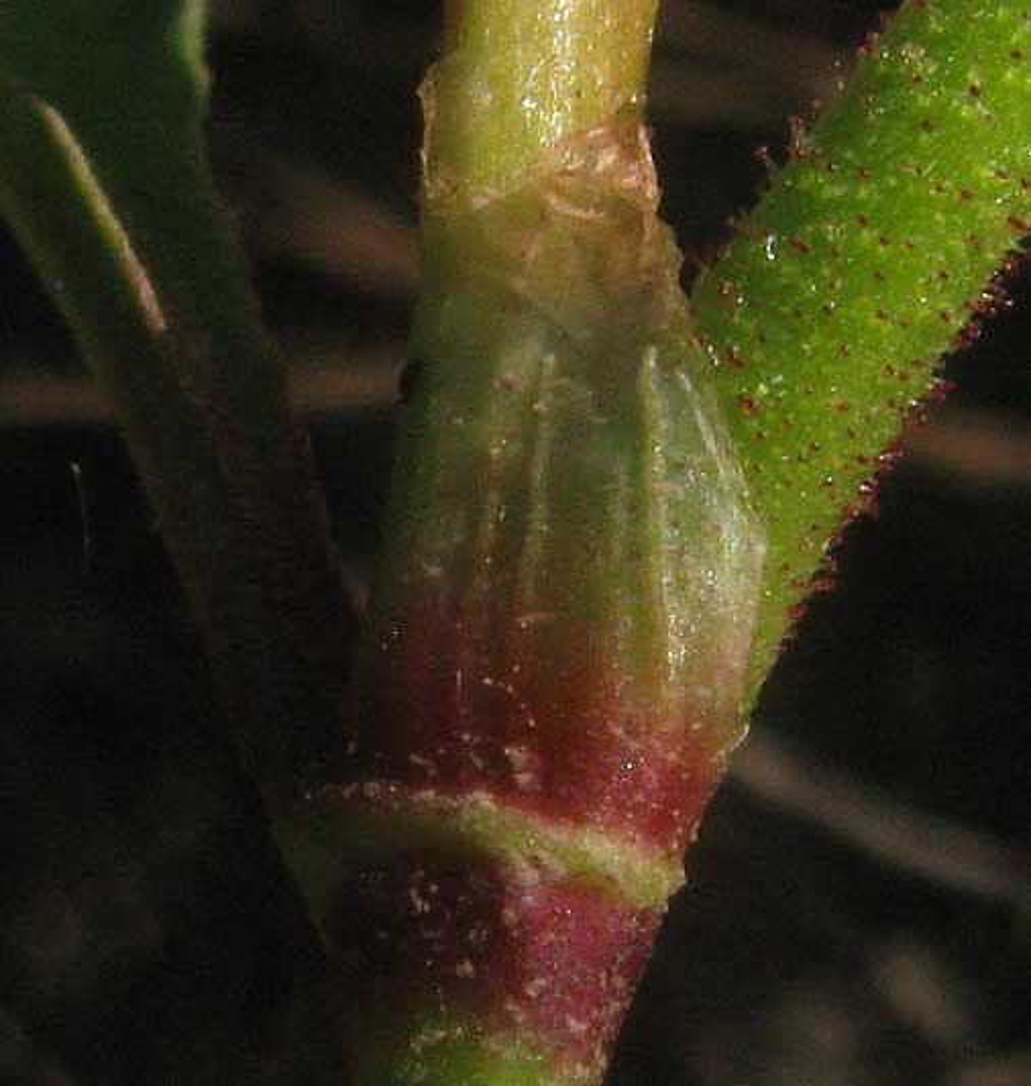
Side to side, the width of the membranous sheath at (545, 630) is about 0.5 cm.
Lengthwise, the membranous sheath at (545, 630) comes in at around 1.4 cm.
